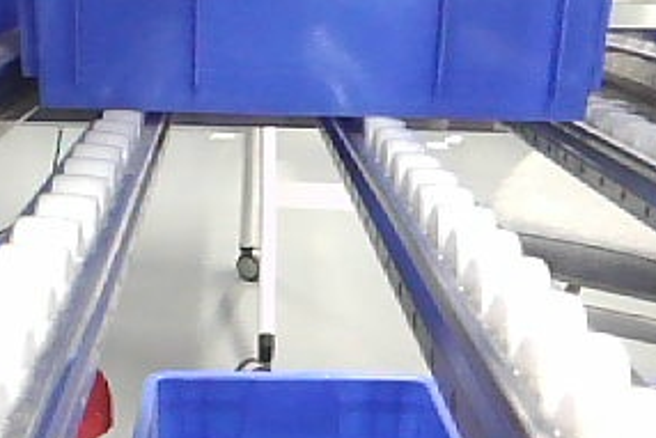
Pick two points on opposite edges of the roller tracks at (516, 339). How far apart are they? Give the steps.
True size: about 5.0 cm
Opposite edges: (449, 405), (564, 292)
Size in pixels = sqrt((564 - 449)^2 + (405 - 292)^2) = 161 px
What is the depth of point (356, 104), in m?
0.657
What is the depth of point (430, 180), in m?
0.508
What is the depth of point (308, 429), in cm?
109.7
